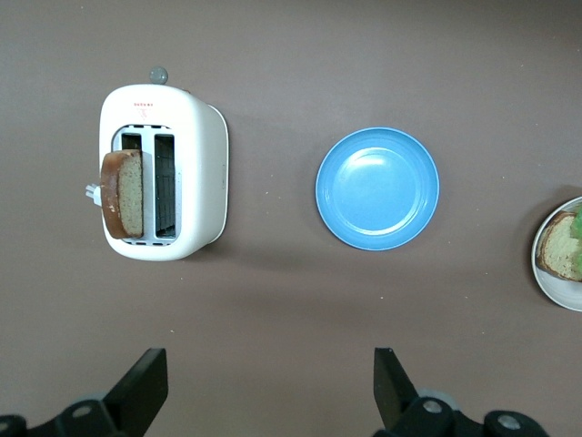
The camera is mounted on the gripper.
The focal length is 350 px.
Operator: gripper close to the toaster located at (178, 132): should it move right or left to line up?
Robot: left
Operator: is the bread located at (122, 186) too far away for the fingertips if they can only reach 50 cm?
Robot: No.
Operator: Would advancing the gripper 10 cm along its pointing direction leave the fingertips short of the point level with the toaster located at (178, 132)?
Robot: Yes.
Operator: Up or down: which image direction moves the gripper toward the toaster located at (178, 132)?
Robot: up
